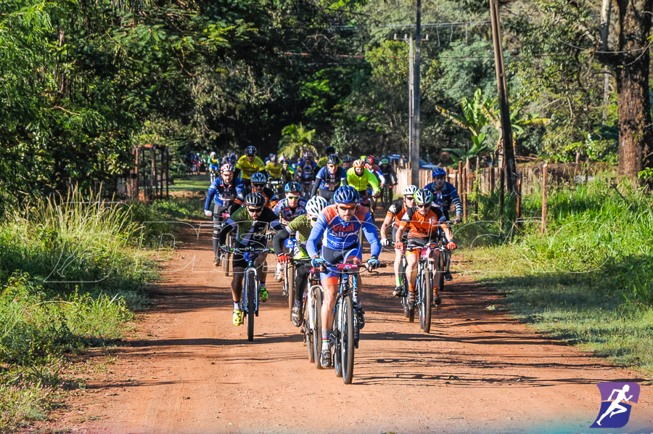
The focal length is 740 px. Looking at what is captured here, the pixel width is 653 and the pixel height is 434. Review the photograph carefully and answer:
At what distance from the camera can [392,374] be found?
7.99 m

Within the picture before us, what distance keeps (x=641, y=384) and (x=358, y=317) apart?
305 cm

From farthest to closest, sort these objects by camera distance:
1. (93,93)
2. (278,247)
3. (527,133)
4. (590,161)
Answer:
(527,133) > (590,161) > (93,93) > (278,247)

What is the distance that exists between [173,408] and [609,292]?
330 inches

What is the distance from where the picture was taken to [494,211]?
1957cm

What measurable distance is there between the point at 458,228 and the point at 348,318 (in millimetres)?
12001

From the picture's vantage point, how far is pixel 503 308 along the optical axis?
39.4 ft

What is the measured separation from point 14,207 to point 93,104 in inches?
183

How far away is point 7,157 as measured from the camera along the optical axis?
1057cm

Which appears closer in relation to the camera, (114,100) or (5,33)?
(5,33)

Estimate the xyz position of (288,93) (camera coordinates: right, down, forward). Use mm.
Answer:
(-2609, -8423, 50948)

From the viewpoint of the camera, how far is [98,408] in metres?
6.96

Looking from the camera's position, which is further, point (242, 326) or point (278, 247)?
point (242, 326)

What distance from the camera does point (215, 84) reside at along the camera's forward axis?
3628 cm

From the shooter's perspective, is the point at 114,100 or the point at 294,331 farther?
the point at 114,100

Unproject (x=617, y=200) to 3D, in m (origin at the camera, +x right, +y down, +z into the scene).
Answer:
(6.53, -0.37, 16.75)

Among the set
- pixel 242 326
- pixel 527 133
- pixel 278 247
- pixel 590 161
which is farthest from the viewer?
pixel 527 133

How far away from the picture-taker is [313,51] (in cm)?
3396

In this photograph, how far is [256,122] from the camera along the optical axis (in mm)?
50315

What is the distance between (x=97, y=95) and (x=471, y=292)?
30.7 feet

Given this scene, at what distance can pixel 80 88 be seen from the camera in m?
16.3

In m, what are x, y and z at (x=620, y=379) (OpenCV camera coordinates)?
(3.14, 1.74, 7.97)

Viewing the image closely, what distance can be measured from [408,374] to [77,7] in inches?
389
